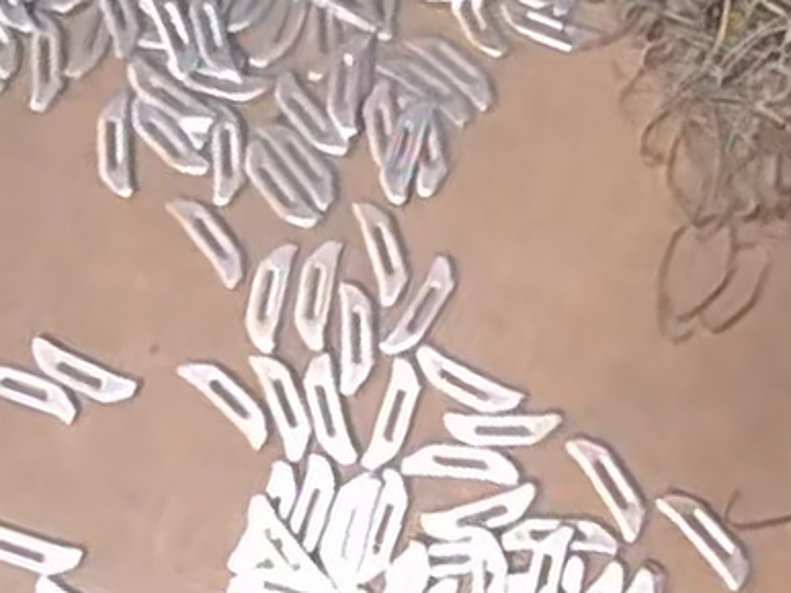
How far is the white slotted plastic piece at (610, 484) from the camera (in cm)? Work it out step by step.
Edge pixels: (572, 437), (637, 539)
Real span: about 3.6 cm
Span in the image = sqrt((637 - 572)^2 + (539 - 437)^2) = 121 px
Focal length: about 1390 px
Depth = focal length * real span / span in the image = 1390 * 3.6 / 121 = 41.4 cm
